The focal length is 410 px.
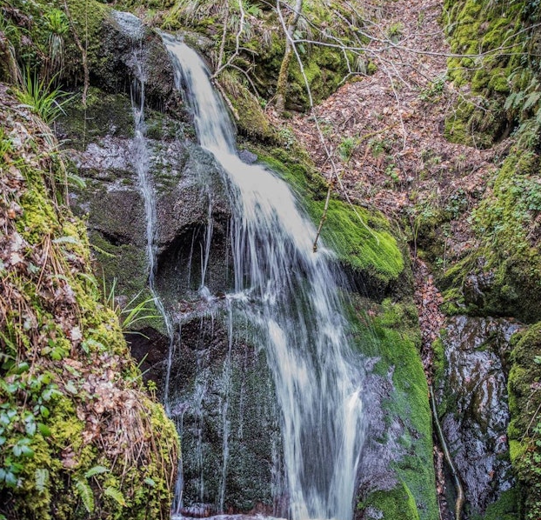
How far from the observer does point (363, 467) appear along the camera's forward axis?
13.2ft

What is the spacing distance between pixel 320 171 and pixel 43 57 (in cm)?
431

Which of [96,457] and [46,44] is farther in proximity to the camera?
[46,44]

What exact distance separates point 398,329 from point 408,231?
2.47m

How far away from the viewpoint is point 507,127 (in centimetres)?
757

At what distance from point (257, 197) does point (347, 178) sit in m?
2.83

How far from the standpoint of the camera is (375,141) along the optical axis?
8.31 metres

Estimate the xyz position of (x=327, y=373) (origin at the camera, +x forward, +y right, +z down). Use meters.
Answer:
(4.61, 0.64, 1.28)

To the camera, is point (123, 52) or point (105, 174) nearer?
point (105, 174)

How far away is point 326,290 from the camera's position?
5240 mm

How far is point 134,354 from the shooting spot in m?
3.83

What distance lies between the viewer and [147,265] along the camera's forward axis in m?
4.26

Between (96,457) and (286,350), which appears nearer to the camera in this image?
(96,457)

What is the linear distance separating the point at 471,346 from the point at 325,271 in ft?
7.65

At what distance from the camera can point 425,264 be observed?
7.10 m

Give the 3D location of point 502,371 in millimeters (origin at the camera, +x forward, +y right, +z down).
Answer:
(5235, 2962, 1427)

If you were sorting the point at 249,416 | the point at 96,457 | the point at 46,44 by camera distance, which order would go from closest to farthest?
the point at 96,457 → the point at 249,416 → the point at 46,44

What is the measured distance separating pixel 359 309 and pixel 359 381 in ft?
3.30

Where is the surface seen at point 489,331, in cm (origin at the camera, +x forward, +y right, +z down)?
(570, 305, 100)

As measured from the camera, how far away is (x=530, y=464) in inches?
164

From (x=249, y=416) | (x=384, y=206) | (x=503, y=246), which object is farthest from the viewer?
(x=384, y=206)

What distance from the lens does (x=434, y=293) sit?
662 cm

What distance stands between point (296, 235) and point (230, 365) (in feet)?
6.64
